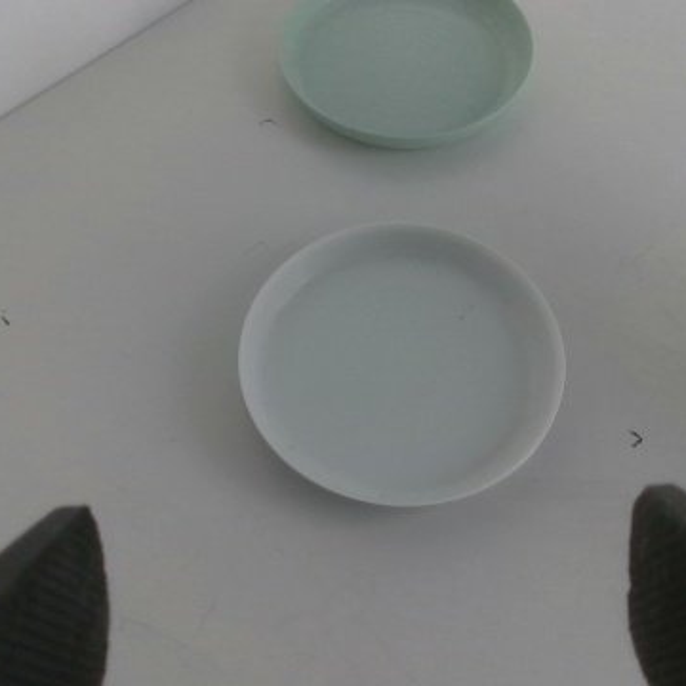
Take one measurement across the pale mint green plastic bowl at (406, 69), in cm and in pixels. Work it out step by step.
Real size ≈ 18.5 cm
Opposite edges: (284, 74), (526, 74)
Apparent size = 526 - 284 = 242 px
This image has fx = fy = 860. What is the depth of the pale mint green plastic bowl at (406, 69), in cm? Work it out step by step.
Distance = focal length · real size / apparent size = 860 · 18.5 / 242 = 65.7 cm
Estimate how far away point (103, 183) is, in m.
0.63
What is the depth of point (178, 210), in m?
0.62
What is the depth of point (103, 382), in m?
0.53
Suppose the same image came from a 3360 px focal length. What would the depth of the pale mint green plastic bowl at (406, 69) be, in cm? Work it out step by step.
Distance = focal length · real size / apparent size = 3360 · 18.5 / 242 = 256.9 cm
